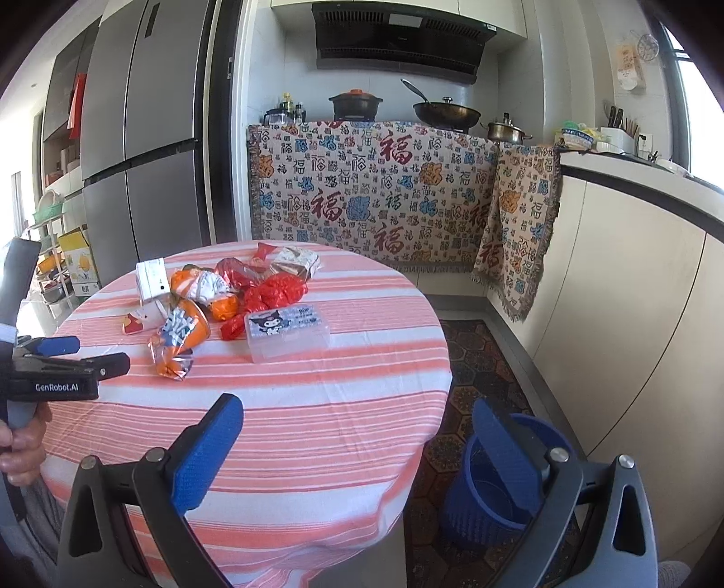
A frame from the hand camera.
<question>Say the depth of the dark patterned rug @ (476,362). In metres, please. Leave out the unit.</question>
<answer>0.98</answer>
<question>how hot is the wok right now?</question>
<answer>Can't tell from a photo.</answer>
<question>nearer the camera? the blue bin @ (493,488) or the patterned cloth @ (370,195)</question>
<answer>blue bin</answer>
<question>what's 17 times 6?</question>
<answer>102</answer>
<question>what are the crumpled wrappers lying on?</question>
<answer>They're on a round table covered with a striped cloth.</answer>
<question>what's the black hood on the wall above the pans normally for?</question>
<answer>It's a range hood, used to draw away smoke and steam while cooking.</answer>
